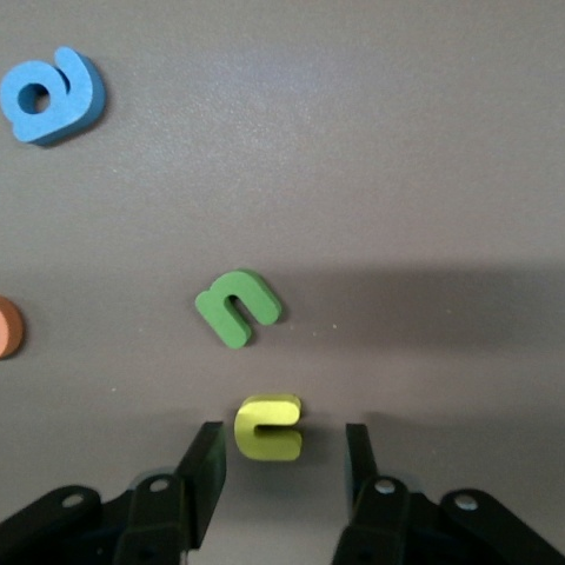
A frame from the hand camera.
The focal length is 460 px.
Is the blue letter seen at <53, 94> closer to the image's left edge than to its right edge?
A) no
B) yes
B
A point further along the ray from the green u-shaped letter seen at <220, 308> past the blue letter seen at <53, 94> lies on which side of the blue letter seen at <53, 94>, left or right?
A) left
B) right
A
